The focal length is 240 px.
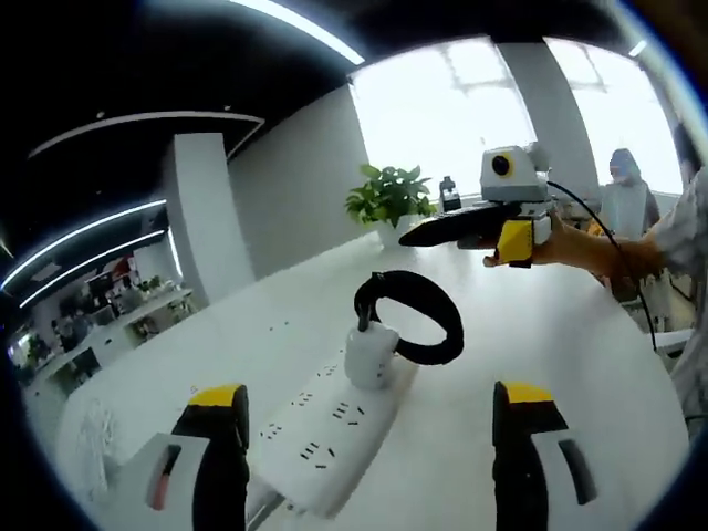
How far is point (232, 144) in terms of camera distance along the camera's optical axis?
2.682 metres

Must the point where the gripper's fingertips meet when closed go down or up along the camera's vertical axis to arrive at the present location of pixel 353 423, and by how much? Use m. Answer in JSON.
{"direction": "down", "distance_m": 0.061}

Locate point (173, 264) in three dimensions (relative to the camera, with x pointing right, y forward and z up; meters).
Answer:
(-3.757, 3.447, 0.252)

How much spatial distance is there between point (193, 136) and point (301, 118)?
4.679 feet

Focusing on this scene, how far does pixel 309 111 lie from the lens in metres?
2.303

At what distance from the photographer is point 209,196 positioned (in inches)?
87.64

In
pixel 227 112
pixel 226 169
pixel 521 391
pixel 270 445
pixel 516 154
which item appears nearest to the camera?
pixel 521 391

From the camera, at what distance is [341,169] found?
95.41 inches

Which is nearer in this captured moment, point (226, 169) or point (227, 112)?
point (227, 112)

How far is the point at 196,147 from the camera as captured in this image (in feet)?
6.452

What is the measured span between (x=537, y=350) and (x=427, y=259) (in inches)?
19.03

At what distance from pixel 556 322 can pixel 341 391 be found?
0.890 ft

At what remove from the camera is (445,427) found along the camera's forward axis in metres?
0.154

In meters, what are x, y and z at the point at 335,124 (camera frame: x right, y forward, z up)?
(-0.331, 2.241, 1.746)

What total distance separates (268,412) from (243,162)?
3.865 m

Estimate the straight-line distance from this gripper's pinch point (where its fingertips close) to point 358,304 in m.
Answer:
0.067

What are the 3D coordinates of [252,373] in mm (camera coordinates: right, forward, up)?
(-164, 295, -140)

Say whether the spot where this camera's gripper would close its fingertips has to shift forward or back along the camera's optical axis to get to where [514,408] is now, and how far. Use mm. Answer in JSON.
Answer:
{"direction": "back", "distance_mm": 57}

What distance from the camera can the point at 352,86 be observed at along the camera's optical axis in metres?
1.968

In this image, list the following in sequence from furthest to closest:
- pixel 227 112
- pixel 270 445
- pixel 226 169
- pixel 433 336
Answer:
pixel 226 169 → pixel 227 112 → pixel 433 336 → pixel 270 445

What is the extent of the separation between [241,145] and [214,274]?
210.2cm

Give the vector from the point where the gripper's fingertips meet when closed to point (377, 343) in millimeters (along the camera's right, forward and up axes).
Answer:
(13, 56, -2)

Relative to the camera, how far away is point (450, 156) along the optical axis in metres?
1.891

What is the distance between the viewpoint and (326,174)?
251.9 cm

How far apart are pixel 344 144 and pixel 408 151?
73.9cm

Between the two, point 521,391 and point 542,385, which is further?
point 542,385
